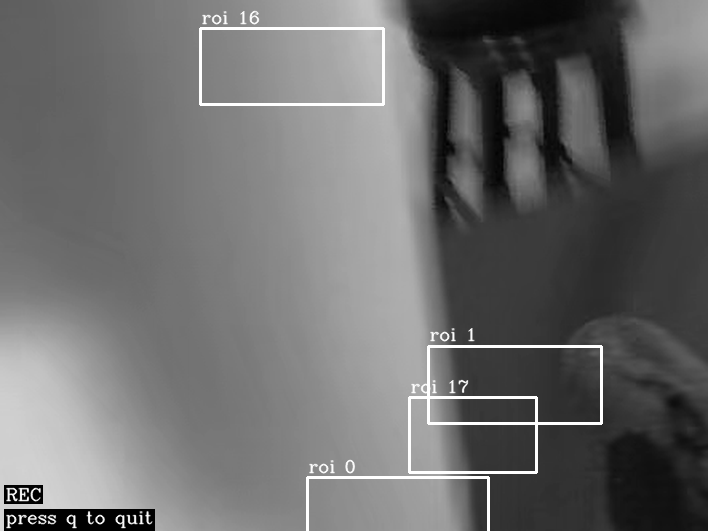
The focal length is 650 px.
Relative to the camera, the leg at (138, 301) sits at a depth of 1.4 inches.
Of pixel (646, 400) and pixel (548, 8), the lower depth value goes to pixel (646, 400).
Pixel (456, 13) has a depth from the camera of 30.6 inches.
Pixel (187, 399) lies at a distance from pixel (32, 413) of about 0.4 inches.
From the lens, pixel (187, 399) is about 1.4 inches away.
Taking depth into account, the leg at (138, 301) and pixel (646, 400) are 2.3 inches apart.
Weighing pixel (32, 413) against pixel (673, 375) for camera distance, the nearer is pixel (32, 413).
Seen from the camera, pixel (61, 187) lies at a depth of 1.3 inches.
